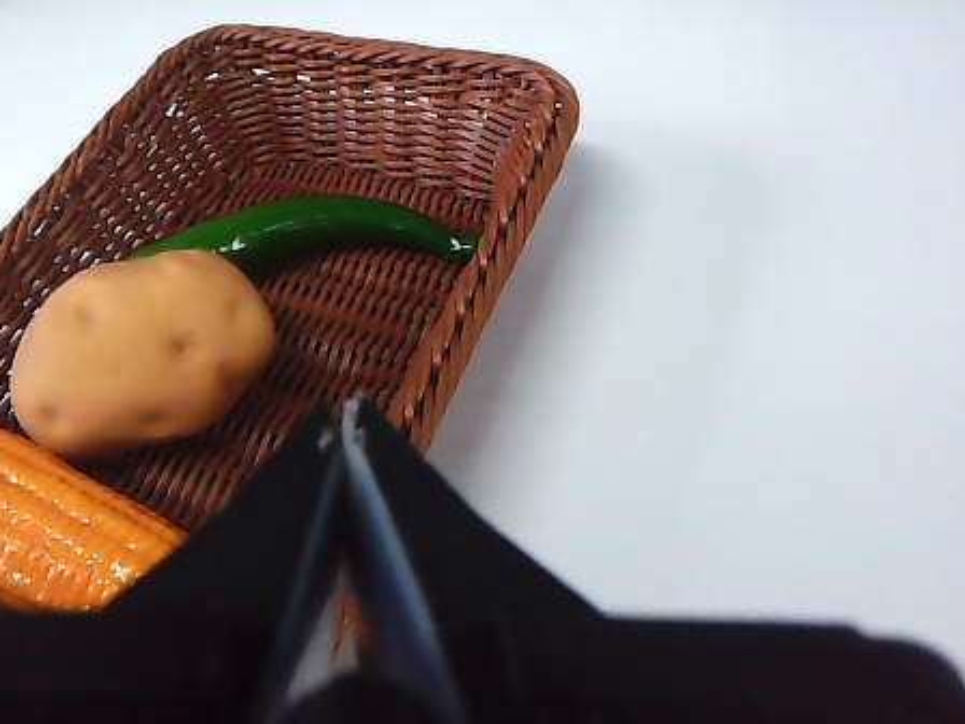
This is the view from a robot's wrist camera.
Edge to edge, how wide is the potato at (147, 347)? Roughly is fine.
about 6 cm
